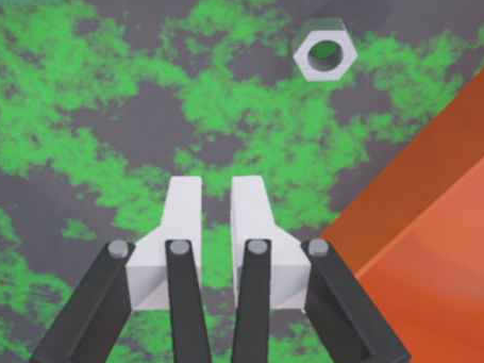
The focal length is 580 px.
Q1. Along the gripper's pointing direction, how far is the fingertip plane from the nut? Round it.
A1. 12 cm

Q2. L/R offset to the nut from the tips? Round it.
A2. Right 6 cm

